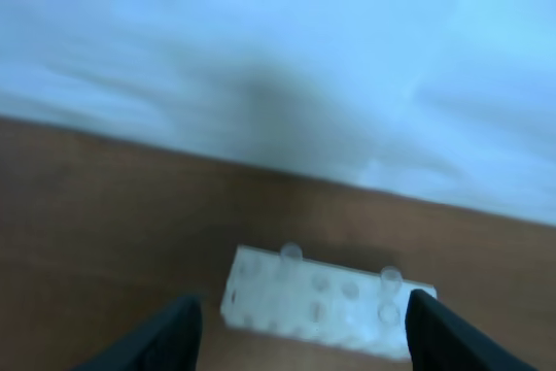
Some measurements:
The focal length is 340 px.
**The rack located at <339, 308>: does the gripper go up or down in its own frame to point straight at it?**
down

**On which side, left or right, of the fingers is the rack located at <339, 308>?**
right

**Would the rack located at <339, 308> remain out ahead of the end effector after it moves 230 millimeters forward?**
no

